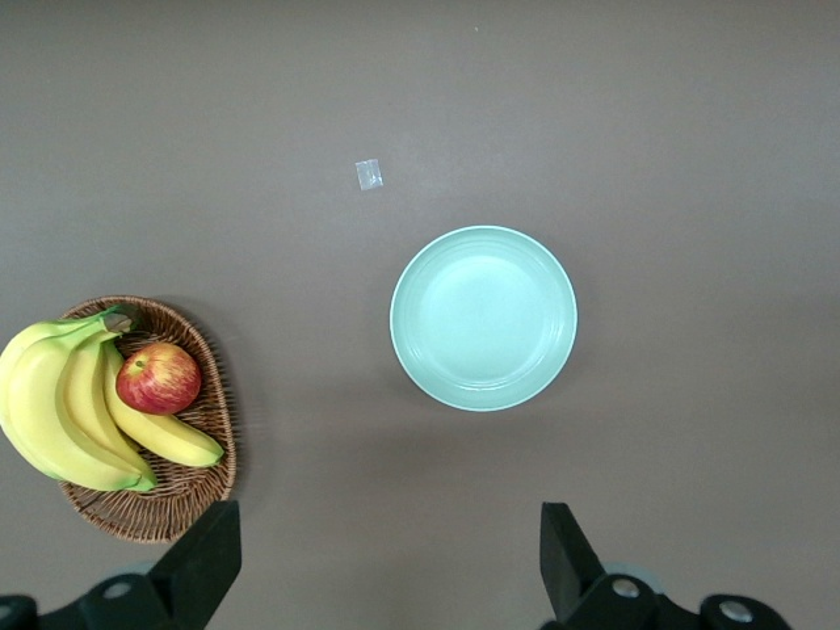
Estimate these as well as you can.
> How far forward is the small pale scrap at (369, 169), measured from the fingertips along where the gripper points?
The small pale scrap at (369, 169): 40.0 cm.
> How far forward is the round pale mint-green shallow plate at (482, 305), measured from the fingertips along where the gripper points?
Looks like 39.8 cm.
> Which way is the small pale scrap at (369, 169), left or right of the gripper jaws?
Should be left.
> Estimate the sideways and vertical offset of the round pale mint-green shallow plate at (482, 305) from the gripper's line of sight.
That's 7.3 cm right and 4.5 cm up.
> Using the camera on the wrist, should the hand be nudged up or down to point right at the small pale scrap at (369, 169)?
I'd say up.
